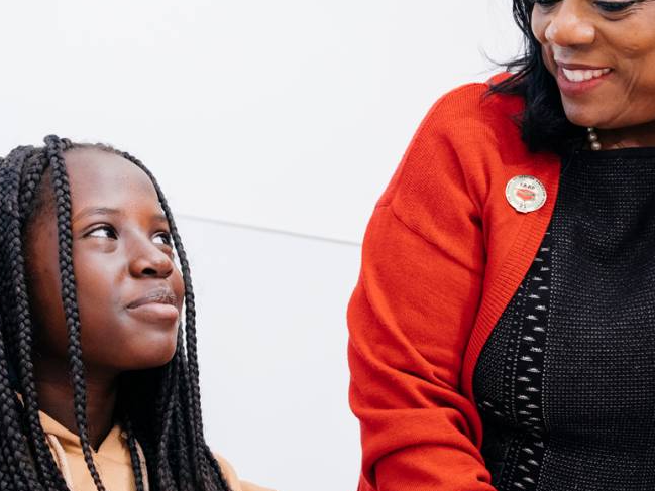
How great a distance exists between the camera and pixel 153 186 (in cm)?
126

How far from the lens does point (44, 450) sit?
3.42 feet

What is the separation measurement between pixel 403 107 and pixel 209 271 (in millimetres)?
1185

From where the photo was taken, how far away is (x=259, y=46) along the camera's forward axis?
4.43 meters

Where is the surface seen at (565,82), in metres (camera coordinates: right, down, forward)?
(0.21, -0.15, 1.09)

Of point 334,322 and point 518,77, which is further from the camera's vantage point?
point 334,322

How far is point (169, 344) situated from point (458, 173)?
0.32m

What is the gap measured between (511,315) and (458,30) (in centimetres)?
414

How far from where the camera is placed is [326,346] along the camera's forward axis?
14.3 ft

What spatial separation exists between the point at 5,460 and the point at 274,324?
3.24 metres

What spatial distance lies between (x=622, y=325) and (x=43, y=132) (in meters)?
3.15

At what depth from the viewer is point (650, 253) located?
3.68 ft

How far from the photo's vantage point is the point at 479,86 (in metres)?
1.24

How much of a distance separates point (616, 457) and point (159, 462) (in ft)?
1.38

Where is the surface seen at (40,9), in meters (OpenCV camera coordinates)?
(-0.91, -0.75, 3.93)

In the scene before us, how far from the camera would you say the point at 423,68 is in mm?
4932

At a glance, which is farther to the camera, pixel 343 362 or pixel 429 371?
pixel 343 362

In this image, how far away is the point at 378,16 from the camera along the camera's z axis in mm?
4821

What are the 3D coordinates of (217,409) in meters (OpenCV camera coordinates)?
(-0.36, 0.54, 4.04)

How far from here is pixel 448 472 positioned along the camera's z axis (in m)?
1.02
